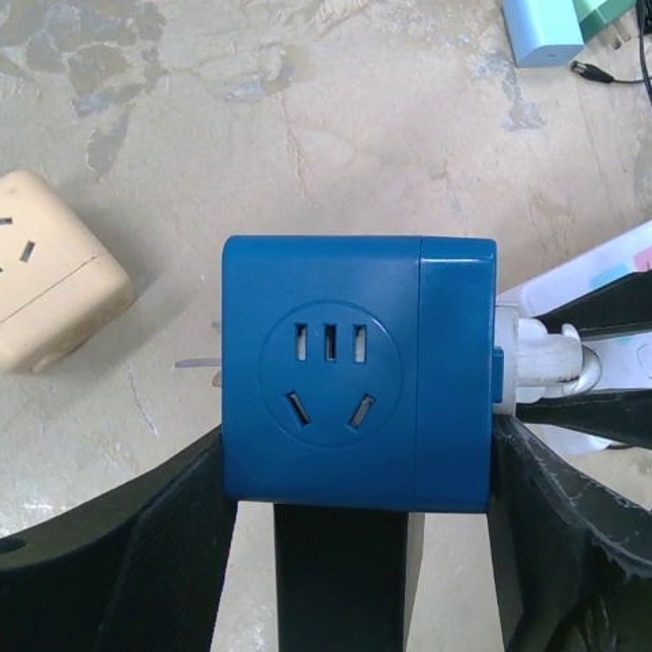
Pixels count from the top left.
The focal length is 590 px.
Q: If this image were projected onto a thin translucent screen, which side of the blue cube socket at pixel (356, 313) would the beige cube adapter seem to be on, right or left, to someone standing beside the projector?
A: left
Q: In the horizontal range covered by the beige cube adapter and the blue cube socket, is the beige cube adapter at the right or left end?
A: left
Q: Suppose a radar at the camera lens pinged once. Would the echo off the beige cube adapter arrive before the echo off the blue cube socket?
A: no
